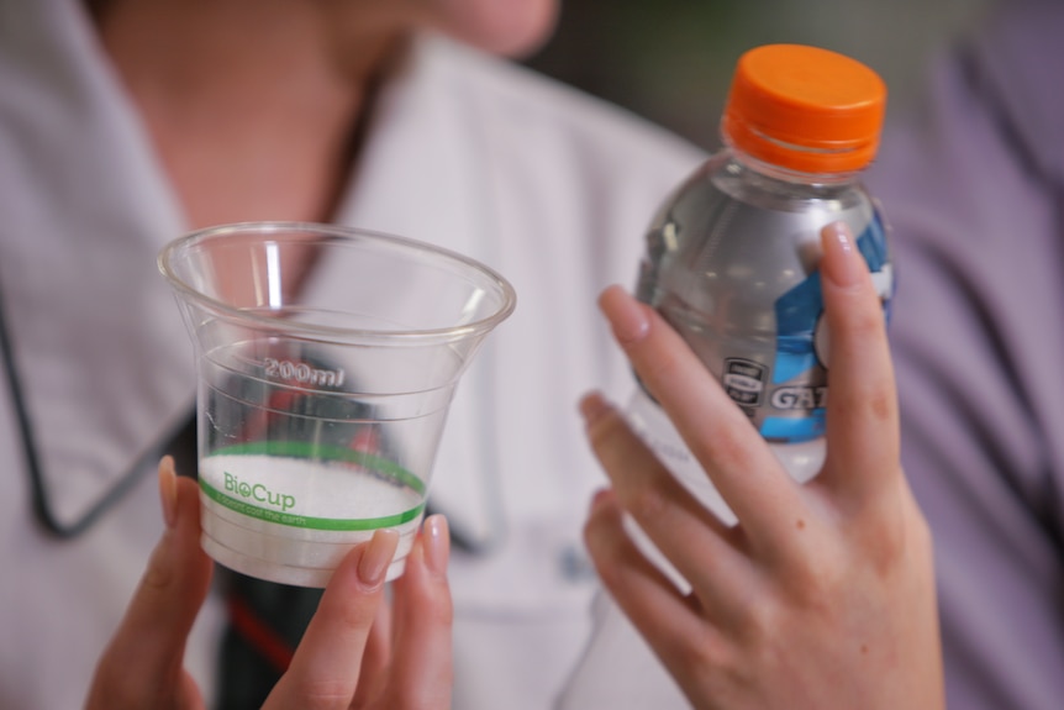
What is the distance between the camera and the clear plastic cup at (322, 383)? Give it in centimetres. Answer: 39.9 centimeters
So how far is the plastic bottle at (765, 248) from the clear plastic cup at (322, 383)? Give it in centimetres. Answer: 12.6 centimeters
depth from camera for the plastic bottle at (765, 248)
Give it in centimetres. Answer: 43.6 centimeters
